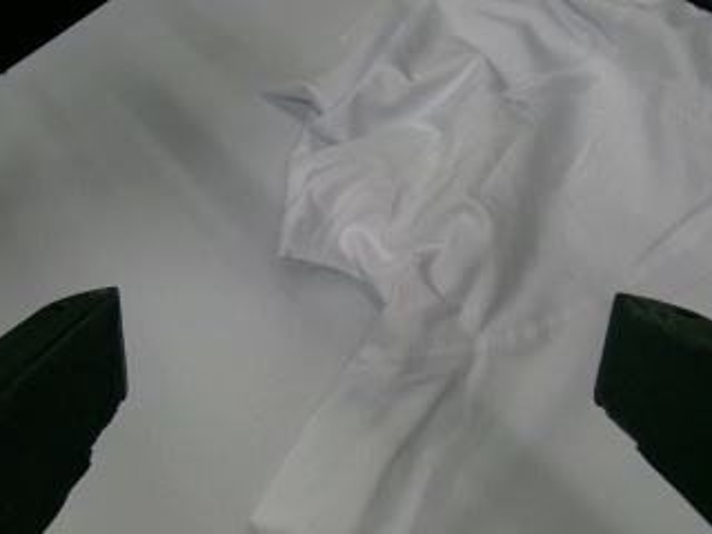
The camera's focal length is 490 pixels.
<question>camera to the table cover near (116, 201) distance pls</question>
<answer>About 11 in from the camera.</answer>
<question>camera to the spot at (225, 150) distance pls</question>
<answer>About 12 in from the camera.</answer>
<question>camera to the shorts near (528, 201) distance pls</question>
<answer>About 10 in from the camera.</answer>
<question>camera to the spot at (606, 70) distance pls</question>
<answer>About 11 in from the camera.</answer>
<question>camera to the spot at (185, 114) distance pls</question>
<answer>About 12 in from the camera.</answer>
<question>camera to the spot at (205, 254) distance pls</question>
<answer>About 10 in from the camera.</answer>
